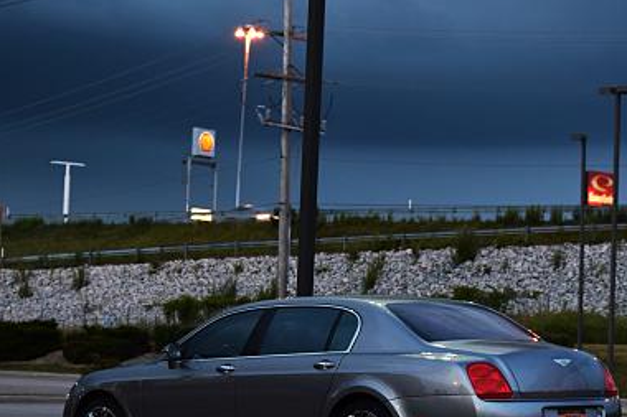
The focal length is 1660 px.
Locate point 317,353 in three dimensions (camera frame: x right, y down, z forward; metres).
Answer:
(0.04, 1.24, 14.17)

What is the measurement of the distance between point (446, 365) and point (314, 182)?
7321 millimetres

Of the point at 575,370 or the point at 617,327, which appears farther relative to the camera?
the point at 617,327

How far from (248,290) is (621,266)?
17.1 m

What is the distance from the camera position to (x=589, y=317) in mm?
59097

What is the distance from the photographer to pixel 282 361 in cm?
1436

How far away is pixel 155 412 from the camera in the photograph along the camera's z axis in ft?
49.5

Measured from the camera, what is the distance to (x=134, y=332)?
56850 millimetres

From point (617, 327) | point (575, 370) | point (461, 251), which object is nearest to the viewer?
point (575, 370)

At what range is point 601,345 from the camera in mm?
53794

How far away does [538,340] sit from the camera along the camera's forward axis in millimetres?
14328

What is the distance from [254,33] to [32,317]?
67.6 feet

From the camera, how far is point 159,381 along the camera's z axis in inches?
596

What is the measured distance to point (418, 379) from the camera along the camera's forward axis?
13.3 metres

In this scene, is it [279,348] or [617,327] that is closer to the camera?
[279,348]

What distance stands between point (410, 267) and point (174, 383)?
56.6m

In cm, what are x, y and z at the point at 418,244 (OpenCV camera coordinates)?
(468, 162, 7413)

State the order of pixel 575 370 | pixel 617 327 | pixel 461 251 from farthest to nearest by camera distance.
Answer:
pixel 461 251 > pixel 617 327 > pixel 575 370

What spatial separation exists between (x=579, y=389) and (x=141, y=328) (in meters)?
50.2

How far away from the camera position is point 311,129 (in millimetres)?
20440

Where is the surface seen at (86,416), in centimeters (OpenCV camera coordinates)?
(-212, 195, 1562)

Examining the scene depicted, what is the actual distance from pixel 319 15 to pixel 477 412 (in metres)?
8.75

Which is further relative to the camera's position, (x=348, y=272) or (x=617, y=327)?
(x=348, y=272)
